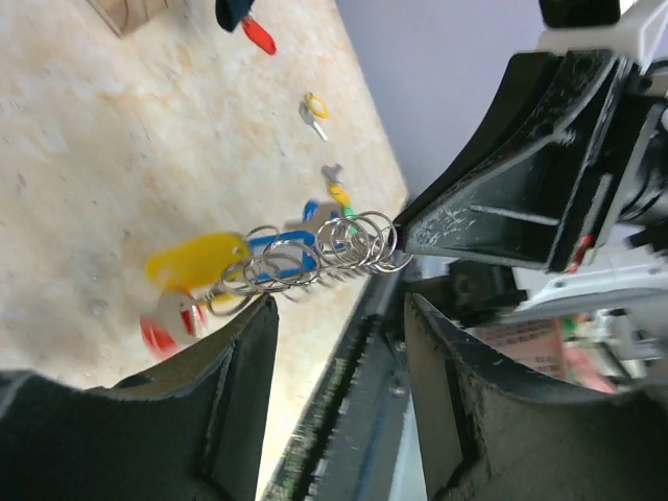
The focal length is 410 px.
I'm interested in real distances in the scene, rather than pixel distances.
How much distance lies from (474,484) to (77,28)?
283mm

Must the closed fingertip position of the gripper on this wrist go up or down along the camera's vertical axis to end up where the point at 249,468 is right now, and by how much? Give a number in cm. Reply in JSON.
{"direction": "down", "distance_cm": 3.8}

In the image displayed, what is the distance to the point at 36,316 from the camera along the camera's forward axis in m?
0.175

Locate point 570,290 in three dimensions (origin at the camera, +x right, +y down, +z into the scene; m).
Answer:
(0.264, 0.045, 0.462)

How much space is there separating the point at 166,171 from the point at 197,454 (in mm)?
224

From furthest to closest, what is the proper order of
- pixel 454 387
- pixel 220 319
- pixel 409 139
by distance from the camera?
pixel 409 139, pixel 220 319, pixel 454 387

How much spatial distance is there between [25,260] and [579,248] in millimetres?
251

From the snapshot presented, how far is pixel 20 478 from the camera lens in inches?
1.43

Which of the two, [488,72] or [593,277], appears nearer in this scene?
[593,277]

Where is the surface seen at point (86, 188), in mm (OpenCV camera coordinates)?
(-131, -32, 208)

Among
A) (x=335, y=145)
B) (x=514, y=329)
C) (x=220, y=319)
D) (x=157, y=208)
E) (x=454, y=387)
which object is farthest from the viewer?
(x=514, y=329)

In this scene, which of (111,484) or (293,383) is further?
(293,383)

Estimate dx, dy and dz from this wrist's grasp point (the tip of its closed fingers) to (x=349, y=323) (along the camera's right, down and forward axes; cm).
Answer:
(0.9, 5.7, 28.1)

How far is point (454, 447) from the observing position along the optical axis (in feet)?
0.273

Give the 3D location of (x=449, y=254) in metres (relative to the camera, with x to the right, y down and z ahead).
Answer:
(0.049, 0.001, 0.183)

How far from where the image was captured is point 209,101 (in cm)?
31.1

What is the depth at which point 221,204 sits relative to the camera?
296 millimetres

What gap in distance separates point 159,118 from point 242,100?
0.339 feet

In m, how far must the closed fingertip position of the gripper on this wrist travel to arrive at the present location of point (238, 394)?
0.062

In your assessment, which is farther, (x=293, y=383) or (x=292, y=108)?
(x=292, y=108)

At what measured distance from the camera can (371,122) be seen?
0.648 metres

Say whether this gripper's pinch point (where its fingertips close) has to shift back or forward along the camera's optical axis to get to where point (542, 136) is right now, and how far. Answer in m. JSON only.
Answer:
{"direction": "forward", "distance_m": 0.027}

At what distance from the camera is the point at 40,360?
0.566 ft

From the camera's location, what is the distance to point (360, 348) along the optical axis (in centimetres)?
44.2

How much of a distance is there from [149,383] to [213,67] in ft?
1.034

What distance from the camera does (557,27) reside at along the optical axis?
209 mm
